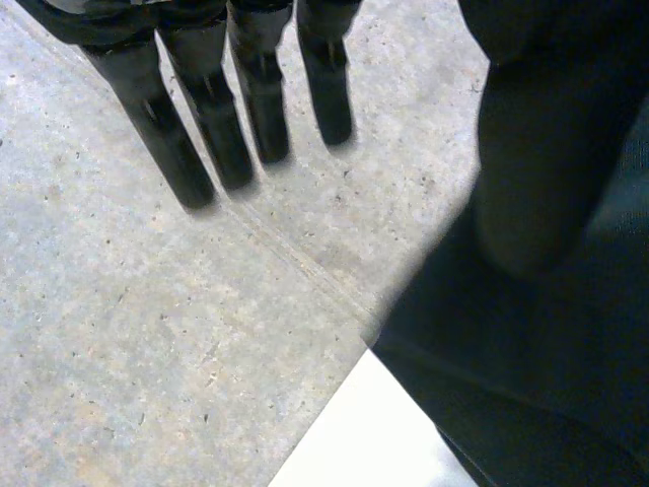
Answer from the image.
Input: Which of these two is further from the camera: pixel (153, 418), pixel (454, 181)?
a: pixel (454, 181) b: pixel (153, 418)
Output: a
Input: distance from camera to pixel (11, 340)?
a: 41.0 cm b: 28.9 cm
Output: a
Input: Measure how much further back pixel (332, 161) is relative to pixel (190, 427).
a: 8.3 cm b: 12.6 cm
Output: b
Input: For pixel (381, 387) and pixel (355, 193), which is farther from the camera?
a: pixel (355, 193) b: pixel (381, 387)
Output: a
